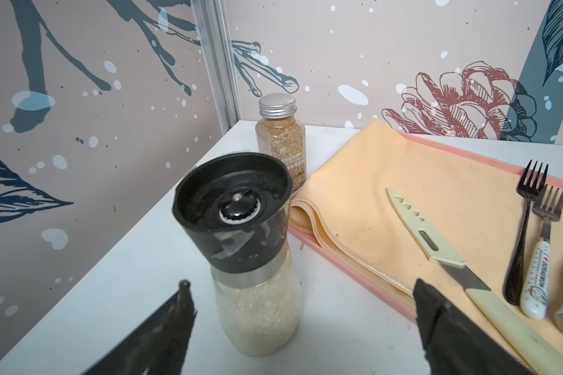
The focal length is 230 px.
Which of the image's two halves, left or right, should you print if you want the part of the peach cloth located at (465, 194) in the print?
Answer:
Right
Is the strip of image to the left of the peach cloth located at (465, 194) wider than the strip to its right?
Answer:
Yes
